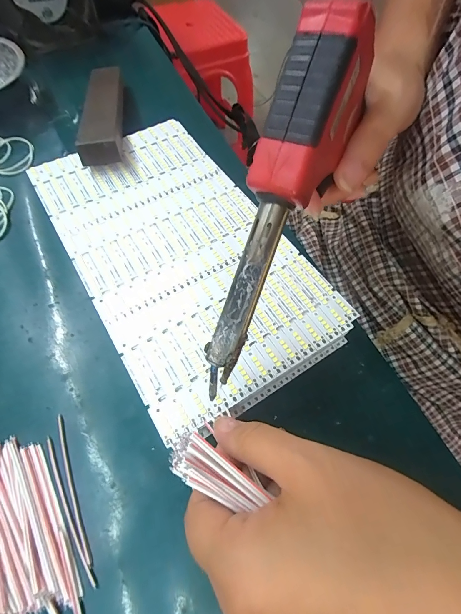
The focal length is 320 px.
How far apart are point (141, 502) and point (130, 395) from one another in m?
0.066

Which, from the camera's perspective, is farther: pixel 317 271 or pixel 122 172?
pixel 122 172

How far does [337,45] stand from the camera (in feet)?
0.424

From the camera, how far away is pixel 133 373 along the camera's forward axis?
20.0cm

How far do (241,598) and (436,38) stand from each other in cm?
29.8

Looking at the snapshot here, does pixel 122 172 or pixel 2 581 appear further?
pixel 122 172

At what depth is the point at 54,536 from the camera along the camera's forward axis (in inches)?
7.16

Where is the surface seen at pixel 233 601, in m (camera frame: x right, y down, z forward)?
(0.001, 0.096, 0.105)

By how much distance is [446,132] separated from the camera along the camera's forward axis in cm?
18.1

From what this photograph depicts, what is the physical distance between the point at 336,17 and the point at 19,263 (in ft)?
0.896

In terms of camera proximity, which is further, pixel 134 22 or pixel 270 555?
pixel 134 22

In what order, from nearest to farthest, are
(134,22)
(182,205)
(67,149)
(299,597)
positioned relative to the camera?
(299,597), (182,205), (67,149), (134,22)

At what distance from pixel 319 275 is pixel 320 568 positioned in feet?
0.587

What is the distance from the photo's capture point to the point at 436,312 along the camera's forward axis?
276mm

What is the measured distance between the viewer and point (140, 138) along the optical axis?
0.980ft

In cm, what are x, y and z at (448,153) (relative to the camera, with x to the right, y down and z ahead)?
(12.2, -8.6, 18.1)

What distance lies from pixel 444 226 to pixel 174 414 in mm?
194

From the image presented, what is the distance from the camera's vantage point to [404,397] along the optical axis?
9.17 inches

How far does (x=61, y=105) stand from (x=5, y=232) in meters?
0.175

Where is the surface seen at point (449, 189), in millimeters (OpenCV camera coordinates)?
(125, -67, 184)

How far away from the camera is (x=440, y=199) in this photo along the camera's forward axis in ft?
0.618

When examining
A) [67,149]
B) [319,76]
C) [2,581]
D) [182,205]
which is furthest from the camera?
[67,149]

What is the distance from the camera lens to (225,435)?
0.163m
